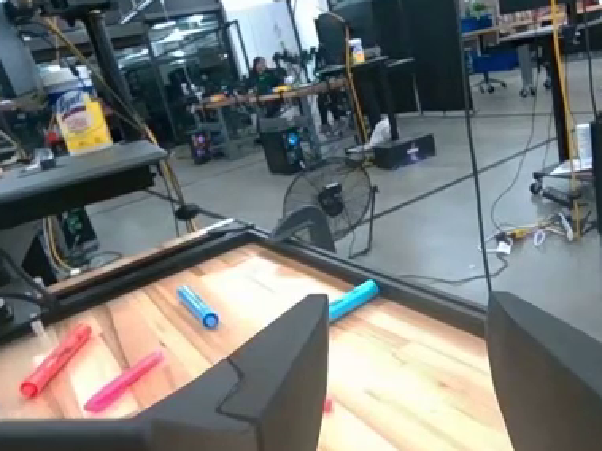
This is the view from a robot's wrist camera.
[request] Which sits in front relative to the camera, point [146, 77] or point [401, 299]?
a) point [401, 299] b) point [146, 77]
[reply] a
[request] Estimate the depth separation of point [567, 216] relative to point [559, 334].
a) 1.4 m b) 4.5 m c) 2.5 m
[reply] c
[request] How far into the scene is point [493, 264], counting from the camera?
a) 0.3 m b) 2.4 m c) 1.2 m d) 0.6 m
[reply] b
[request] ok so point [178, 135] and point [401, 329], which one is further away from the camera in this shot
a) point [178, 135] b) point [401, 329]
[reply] a
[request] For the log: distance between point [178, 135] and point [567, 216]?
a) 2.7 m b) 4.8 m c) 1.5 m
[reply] b
